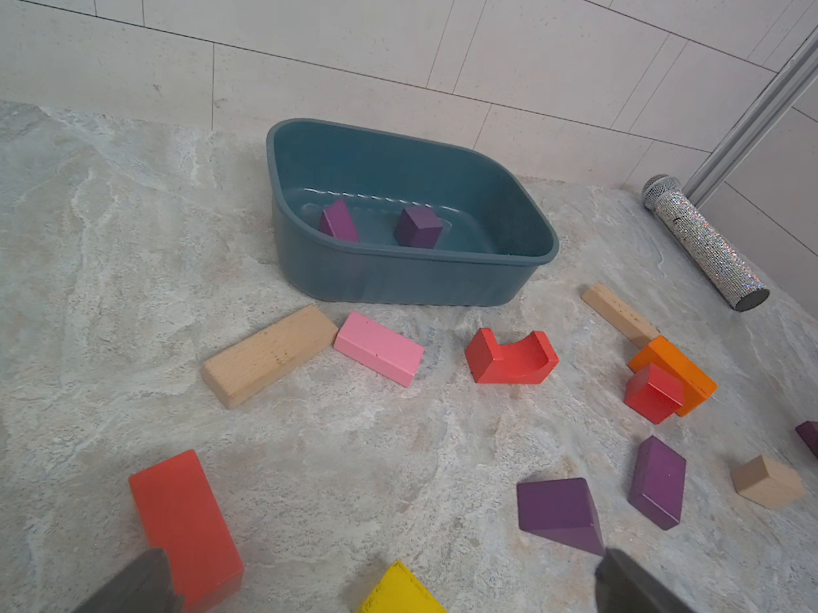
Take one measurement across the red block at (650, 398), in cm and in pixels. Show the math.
Physical size: about 3.9 cm
Edge pixels: (640, 413), (669, 373)
Apparent size = sqrt((669 - 640)^2 + (413 - 373)^2) = 49 px
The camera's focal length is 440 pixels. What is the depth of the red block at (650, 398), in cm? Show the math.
Depth = focal length * physical size / apparent size = 440 * 3.9 / 49 = 35.0 cm
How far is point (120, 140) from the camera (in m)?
0.399
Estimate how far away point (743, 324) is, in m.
0.536
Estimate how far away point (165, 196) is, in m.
0.368
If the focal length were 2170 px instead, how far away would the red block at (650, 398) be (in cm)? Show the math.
Depth = focal length * physical size / apparent size = 2170 * 3.9 / 49 = 172.7 cm
